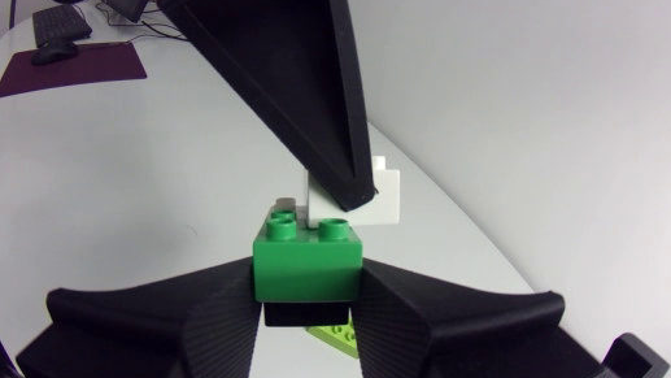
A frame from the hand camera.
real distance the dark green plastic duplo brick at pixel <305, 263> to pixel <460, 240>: 20.9 inches.
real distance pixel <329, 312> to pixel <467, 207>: 25.3 inches.
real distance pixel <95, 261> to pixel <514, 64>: 30.0 inches.
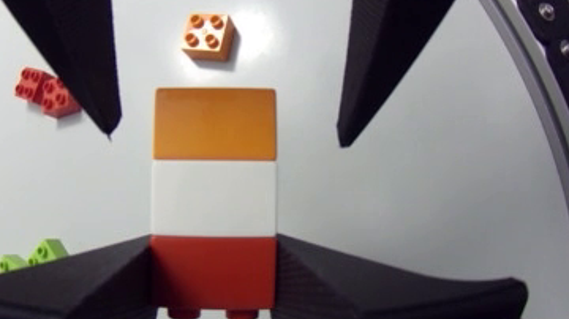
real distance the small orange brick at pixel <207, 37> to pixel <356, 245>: 6.9 inches.
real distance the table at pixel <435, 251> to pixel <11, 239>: 14.1 inches.
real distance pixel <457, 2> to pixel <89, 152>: 12.7 inches.
